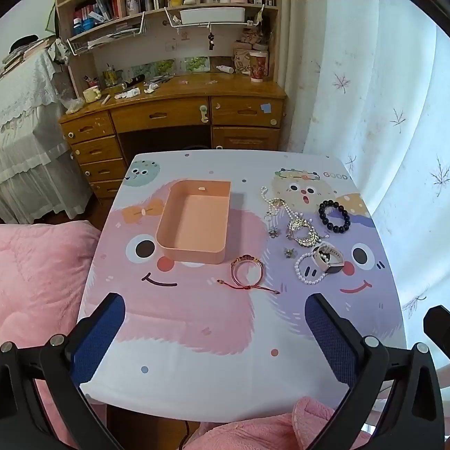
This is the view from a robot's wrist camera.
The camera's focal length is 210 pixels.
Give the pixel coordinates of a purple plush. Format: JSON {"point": null}
